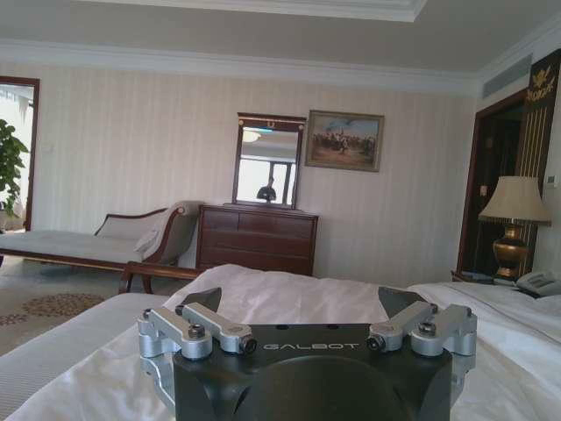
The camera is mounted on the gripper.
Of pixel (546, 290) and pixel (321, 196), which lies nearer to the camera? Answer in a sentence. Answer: Pretty sure it's pixel (546, 290).
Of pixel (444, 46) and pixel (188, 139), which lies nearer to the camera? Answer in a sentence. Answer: Pretty sure it's pixel (444, 46).
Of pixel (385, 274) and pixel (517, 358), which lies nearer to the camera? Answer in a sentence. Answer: Pretty sure it's pixel (517, 358).
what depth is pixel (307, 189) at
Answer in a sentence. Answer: Pixel (307, 189) sits about 3.72 m away.
